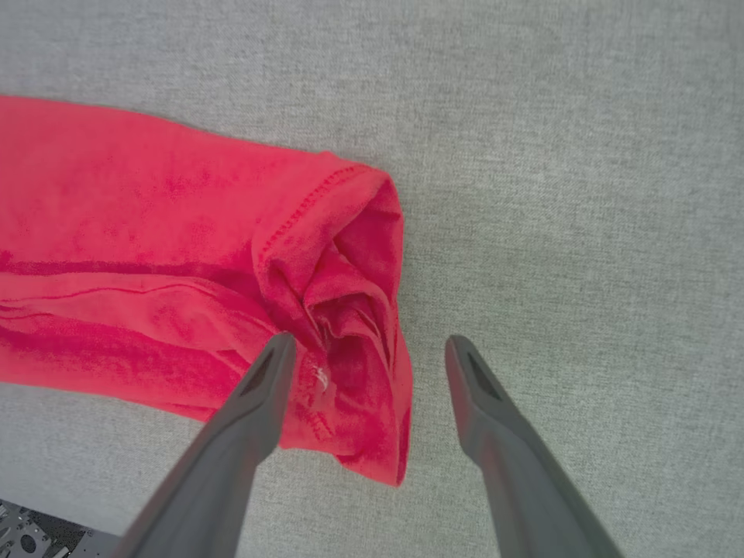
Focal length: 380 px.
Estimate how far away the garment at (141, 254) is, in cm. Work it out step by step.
Physical size: about 12.4 cm
Edges: (112, 396), (169, 122)
Size in the image = sqrt((169 - 112)^2 + (396 - 122)^2) = 280 px
Distance from the camera = focal length * physical size / size in the image = 380 * 12.4 / 280 = 16.8 cm
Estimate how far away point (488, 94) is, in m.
0.149
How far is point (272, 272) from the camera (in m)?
0.138
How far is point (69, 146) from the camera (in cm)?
16.4
